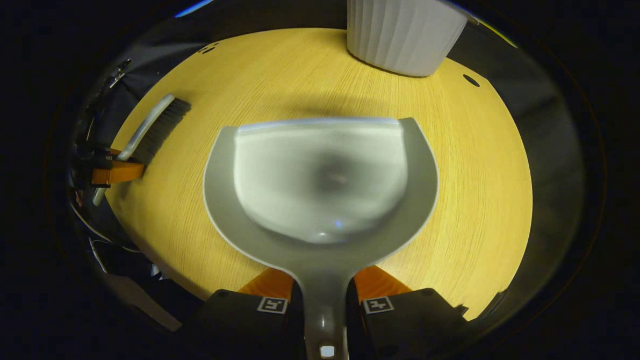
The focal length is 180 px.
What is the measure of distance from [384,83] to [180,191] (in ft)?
1.028

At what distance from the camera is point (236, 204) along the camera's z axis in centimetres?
14.9

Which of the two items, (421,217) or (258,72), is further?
(258,72)

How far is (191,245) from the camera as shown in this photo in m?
0.140

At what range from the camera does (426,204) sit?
120 mm

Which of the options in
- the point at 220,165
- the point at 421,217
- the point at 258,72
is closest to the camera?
the point at 421,217

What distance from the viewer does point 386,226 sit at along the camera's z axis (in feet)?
0.453

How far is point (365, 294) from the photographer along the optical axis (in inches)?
2.99

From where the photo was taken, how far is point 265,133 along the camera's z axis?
0.542 ft

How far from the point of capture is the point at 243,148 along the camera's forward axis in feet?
0.547

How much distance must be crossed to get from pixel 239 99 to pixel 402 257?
0.938 ft

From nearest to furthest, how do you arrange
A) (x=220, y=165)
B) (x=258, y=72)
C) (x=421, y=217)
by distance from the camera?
1. (x=421, y=217)
2. (x=220, y=165)
3. (x=258, y=72)

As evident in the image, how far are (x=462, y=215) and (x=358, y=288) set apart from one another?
0.148m

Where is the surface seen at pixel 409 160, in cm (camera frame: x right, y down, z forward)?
(8.8, -2.2, 15.3)

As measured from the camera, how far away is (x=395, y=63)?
17.9cm

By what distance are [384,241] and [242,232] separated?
0.118m

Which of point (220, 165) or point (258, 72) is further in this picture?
point (258, 72)

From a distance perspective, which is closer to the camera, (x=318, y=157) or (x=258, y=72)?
(x=318, y=157)

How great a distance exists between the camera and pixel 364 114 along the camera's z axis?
0.177 meters

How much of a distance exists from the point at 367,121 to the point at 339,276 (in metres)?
0.157

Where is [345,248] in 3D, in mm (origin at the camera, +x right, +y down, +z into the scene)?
(21, 65, 132)

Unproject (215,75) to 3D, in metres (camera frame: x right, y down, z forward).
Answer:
(-0.201, -0.227, 0.223)

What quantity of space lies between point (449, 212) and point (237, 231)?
0.205 m
